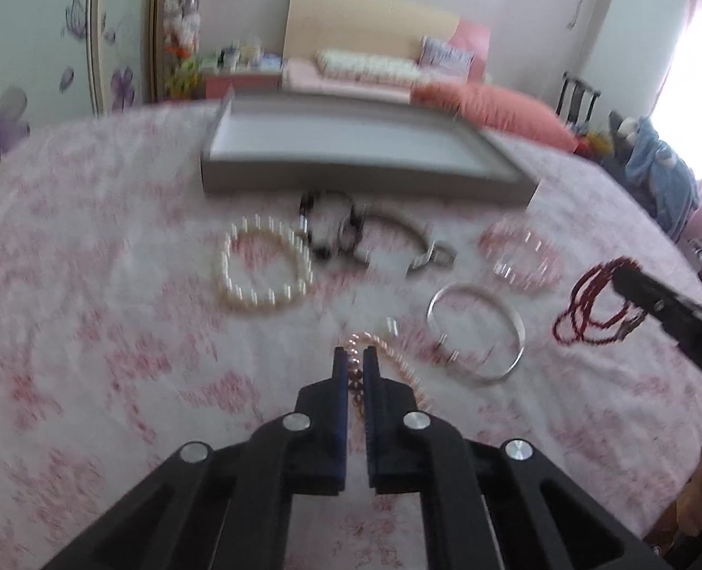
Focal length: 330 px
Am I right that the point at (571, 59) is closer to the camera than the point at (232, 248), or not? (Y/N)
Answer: N.
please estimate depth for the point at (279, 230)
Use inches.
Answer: Around 8.8 inches.
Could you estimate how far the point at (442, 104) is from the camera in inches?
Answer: Around 48.5 inches.
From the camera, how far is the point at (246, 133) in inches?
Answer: Around 12.6 inches.
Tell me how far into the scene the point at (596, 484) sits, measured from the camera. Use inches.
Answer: Around 5.1 inches.
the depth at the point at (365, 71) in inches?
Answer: Around 61.0 inches.
